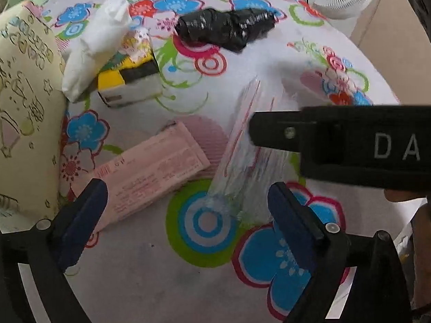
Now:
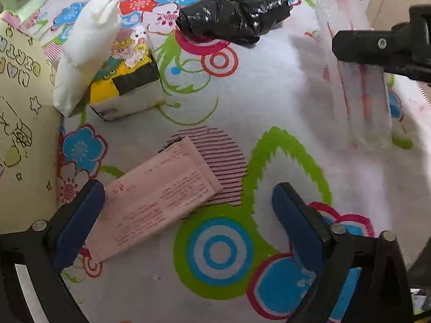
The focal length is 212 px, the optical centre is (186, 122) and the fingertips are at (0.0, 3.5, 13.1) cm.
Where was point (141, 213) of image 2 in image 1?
[139, 184]
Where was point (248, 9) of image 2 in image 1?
[238, 20]
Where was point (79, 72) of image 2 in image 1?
[92, 61]
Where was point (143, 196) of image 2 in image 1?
[142, 168]
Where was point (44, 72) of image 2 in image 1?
[55, 60]
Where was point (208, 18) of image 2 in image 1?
[204, 26]
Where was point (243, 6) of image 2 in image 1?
[234, 18]
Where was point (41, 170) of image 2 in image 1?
[49, 145]
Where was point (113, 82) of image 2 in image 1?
[120, 73]
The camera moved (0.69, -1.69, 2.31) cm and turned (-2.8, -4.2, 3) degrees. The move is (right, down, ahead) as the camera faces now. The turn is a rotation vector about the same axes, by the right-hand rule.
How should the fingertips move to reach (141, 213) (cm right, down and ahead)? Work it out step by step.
In image 1: (139, 184)
Lens distortion: too large to triangulate
Depth by eye ~ 10.9 cm
Right of the camera ~ -2.5 cm
Down from the camera ~ 5.1 cm
From the fingertips = (right, down, depth) - fingertips = (-2.5, 5.1, 10.9) - (0.0, 3.5, 13.1) = (-2.5, 1.6, -2.2) cm
Between the fingers? maybe
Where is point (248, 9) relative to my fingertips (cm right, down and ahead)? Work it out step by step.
In image 1: (238, 20)
Lens distortion: too large to triangulate
Depth by eye ~ 15.9 cm
Right of the camera ~ 5.4 cm
Down from the camera ~ -9.8 cm
From the fingertips = (right, down, depth) - fingertips = (5.4, -9.8, 15.9) - (0.0, 3.5, 13.1) = (5.4, -13.3, 2.8) cm
Between the fingers? no
